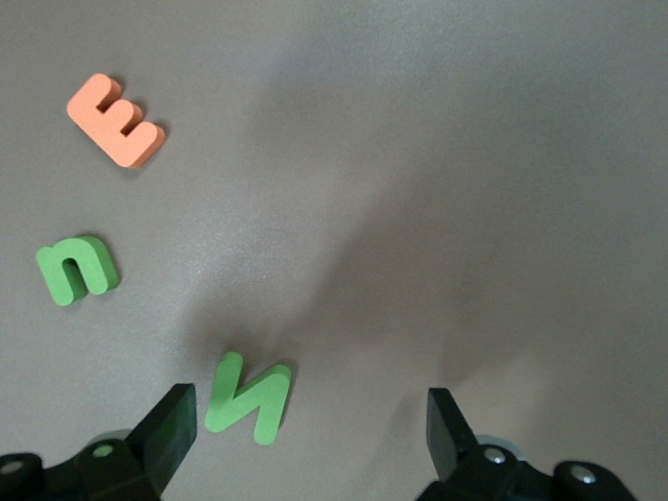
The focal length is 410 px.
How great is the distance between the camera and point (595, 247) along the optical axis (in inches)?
6.34

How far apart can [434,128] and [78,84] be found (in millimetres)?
137

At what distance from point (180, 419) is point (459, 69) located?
16.2 cm

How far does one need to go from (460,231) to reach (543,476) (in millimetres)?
87

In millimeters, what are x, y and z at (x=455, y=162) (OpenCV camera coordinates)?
(46, -36, 157)

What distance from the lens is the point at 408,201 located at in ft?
0.520

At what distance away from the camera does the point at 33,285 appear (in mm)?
163

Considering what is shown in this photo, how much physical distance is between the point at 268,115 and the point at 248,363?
100 mm

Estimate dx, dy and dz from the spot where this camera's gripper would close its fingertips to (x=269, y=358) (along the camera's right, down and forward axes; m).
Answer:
(-0.017, -0.020, 0.002)

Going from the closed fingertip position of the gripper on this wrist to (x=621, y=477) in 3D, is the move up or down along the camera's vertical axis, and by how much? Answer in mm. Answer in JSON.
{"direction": "down", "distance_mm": 34}

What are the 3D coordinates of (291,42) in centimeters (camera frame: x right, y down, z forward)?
(-1.7, -8.0, 15.1)

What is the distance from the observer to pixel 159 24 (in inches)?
5.93

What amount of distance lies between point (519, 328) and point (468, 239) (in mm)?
43

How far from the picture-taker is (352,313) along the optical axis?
16.4cm

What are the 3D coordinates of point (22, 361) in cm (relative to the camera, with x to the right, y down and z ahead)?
(-13.1, 4.4, 16.7)

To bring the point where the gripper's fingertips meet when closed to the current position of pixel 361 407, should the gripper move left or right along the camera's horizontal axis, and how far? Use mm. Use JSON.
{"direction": "right", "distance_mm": 21}

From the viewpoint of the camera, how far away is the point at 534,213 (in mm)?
159

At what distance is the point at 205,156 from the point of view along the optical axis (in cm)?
15.6

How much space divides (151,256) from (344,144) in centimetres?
8.9

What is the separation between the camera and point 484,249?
16.1 centimetres

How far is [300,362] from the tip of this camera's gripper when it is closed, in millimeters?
19

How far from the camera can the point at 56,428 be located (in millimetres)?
170
